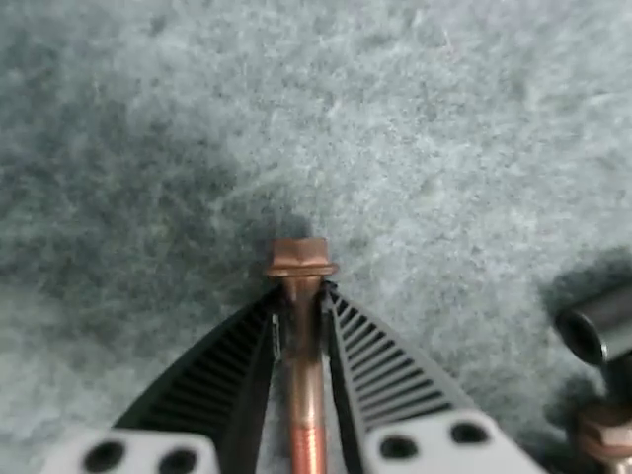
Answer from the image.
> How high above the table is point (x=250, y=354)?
1.9 centimetres.
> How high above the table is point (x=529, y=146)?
0.0 centimetres.
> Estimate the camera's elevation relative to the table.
12.3 centimetres.
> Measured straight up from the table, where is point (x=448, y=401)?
4.6 centimetres.
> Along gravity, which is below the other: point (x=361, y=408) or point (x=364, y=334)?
Point (x=364, y=334).
